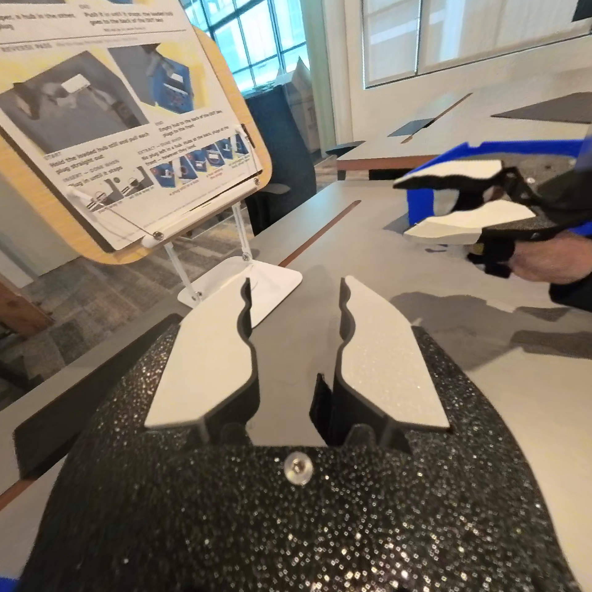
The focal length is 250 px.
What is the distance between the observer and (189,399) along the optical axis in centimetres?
6.7

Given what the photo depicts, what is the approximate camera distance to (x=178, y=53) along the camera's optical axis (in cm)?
34.4

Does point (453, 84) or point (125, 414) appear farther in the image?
point (453, 84)

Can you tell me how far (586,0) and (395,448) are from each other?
284.7 centimetres

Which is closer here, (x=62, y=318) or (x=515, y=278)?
(x=515, y=278)

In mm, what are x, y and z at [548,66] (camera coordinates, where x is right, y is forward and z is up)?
(2542, 2501, 2312)

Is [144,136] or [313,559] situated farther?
[144,136]

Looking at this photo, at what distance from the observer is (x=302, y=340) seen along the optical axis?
349 mm

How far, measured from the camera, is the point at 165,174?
333mm

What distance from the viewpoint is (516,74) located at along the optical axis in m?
2.654

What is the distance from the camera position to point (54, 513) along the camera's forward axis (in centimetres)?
4.7

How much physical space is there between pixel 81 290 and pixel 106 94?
2641 millimetres

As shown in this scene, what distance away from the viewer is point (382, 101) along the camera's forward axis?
3.495 meters

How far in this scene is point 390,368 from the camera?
76 mm

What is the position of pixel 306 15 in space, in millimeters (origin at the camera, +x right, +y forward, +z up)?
(125, 3109, 3511)

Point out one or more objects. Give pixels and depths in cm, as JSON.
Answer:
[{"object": "instruction board", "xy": [128, 128], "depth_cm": 30.4}, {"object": "white stand", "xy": [275, 278], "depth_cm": 47.6}, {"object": "grey table", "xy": [287, 382], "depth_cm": 30.3}]

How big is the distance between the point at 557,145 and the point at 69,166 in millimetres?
724

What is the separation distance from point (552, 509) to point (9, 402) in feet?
7.134
